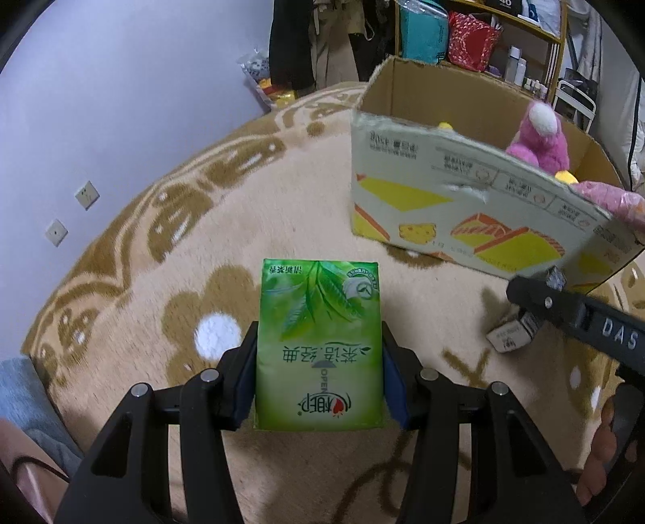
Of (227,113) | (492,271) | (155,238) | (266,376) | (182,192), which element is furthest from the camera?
(227,113)

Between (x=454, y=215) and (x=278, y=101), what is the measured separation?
1.119 meters

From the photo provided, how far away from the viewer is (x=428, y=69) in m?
0.162

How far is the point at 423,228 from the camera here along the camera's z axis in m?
0.163

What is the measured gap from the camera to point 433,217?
0.149 meters

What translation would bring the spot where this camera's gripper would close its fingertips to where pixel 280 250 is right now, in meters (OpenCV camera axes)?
(-0.031, -0.045, 0.072)

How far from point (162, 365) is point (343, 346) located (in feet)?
0.479

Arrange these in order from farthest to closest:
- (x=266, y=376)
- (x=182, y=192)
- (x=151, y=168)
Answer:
1. (x=151, y=168)
2. (x=182, y=192)
3. (x=266, y=376)

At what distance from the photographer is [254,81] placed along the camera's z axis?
860 millimetres

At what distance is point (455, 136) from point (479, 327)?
136 mm

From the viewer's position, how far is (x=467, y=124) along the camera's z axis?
0.633 ft

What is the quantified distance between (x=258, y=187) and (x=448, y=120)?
0.212 metres

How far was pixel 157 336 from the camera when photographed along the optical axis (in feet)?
0.522

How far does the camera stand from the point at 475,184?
111mm

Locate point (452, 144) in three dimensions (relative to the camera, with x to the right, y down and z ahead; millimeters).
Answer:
(64, -57, 97)

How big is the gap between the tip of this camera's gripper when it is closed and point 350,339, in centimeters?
3.8

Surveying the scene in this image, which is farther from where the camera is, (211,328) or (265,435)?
(211,328)

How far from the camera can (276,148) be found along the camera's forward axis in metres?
0.283

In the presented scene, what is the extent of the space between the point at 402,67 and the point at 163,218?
303mm

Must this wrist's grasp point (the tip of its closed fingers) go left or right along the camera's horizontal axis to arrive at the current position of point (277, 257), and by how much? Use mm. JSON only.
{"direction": "left", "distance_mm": 33}

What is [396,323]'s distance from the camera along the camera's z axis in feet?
0.542

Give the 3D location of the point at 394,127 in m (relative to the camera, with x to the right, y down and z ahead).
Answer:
(0.036, -0.066, 0.104)

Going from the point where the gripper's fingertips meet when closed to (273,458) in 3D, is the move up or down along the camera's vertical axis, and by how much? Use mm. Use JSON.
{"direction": "down", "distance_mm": 88}

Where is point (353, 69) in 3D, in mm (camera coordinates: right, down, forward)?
(149, -836, 826)

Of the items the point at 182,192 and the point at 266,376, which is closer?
the point at 266,376

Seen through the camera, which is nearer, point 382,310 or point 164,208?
point 382,310

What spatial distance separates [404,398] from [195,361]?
140mm
